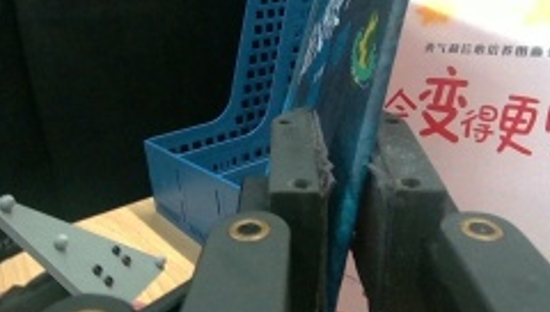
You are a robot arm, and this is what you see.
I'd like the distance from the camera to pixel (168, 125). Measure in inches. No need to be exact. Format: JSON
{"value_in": 56}
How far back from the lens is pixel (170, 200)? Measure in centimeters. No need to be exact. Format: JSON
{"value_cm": 55}
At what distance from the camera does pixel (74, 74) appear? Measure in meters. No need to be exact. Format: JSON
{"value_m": 1.24}
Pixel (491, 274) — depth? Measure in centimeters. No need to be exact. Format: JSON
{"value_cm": 6}
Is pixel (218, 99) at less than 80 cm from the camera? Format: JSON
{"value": false}
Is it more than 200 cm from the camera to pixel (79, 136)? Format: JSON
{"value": false}
